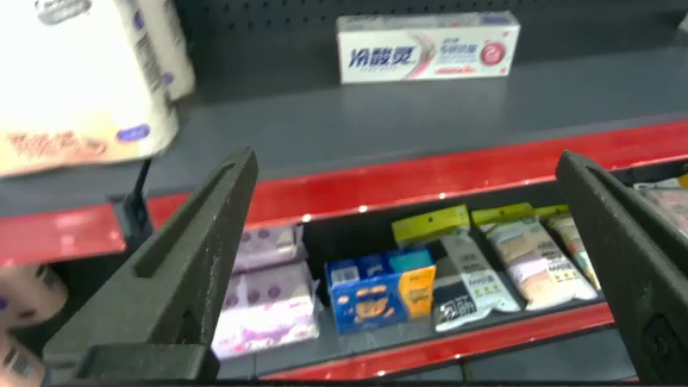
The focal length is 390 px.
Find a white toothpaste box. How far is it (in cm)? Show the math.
Position in the image: (448, 45)
Endpoints: (340, 50), (516, 42)
Span in the image = √((516 - 340)² + (50 - 42)²) = 176 px
True span ≈ 19.2 cm
Distance from the camera = focal length · true span / span in the image = 390 · 19.2 / 176 = 42.5 cm
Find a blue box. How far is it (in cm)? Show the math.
Position in the image: (379, 283)
Endpoints: (331, 299), (433, 280)
Span in the image = √((433 - 331)² + (299 - 280)²) = 104 px
True span ≈ 16.0 cm
Distance from the camera = focal length · true span / span in the image = 390 · 16.0 / 104 = 60.0 cm
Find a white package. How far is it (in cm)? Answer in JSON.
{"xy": [86, 111], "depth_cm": 31.5}
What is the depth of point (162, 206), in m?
0.324
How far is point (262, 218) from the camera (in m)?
0.342
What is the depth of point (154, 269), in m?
0.080
